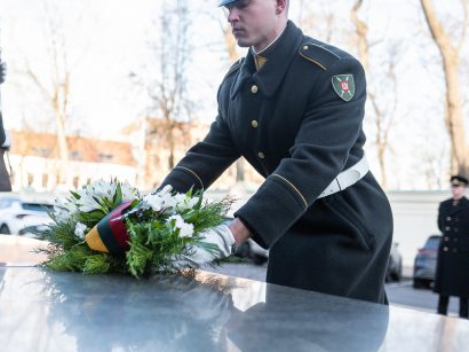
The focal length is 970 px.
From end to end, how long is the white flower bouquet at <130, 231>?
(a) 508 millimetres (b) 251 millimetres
(a) 508 millimetres
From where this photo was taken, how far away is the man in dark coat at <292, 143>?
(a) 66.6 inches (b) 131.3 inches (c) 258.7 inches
(b) 131.3 inches
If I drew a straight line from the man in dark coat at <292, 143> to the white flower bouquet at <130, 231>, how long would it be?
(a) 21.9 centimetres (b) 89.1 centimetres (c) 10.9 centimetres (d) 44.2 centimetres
(b) 89.1 centimetres
